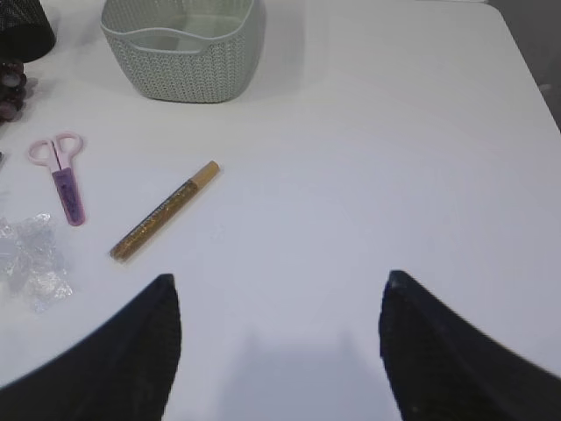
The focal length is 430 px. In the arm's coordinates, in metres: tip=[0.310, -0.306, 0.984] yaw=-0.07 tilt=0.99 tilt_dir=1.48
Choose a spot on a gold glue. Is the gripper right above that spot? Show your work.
Gold glue: at (165, 210)
Going straight down, the gripper lands at: (264, 395)
Error right in the image: about -0.091 m
Error up in the image: about 0.154 m
Image right, in the arm's axes = (cos(yaw), sin(yaw)) = (cos(-0.07), sin(-0.07)) = (0.998, -0.070)
Image up, in the arm's axes = (-sin(yaw), cos(yaw)) = (0.070, 0.998)
Move = error right * image right + error up * image up = -0.091 * (0.998, -0.070) + 0.154 * (0.070, 0.998) = (-0.080, 0.160) m
Target = tip + move = (0.310, -0.306) + (-0.080, 0.160) = (0.230, -0.146) m
Length of the move = sqrt((-0.080)^2 + 0.160^2) = 0.179 m
Lined up (within 0.02 m)? 0.179 >= 0.02, so no
